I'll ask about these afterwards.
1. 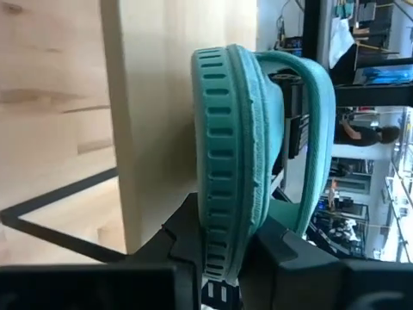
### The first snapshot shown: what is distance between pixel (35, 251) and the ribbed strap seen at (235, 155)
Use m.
0.25 meters or so.

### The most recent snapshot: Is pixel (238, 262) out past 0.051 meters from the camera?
yes

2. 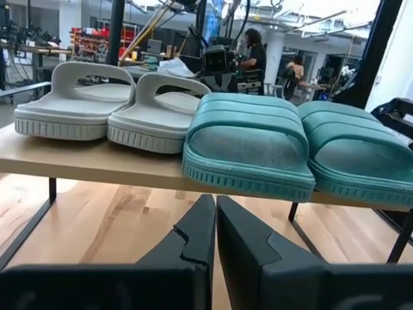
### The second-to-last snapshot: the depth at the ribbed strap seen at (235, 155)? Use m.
Depth: 0.07 meters.

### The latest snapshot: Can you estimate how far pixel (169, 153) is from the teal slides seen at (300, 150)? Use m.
About 0.13 meters apart.

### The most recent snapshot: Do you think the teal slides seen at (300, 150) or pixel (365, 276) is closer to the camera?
Pixel (365, 276), by the look of it.

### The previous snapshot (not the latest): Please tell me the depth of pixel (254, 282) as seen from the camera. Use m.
I'd estimate 0.07 meters.

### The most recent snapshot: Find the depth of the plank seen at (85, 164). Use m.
It's about 0.26 meters away.

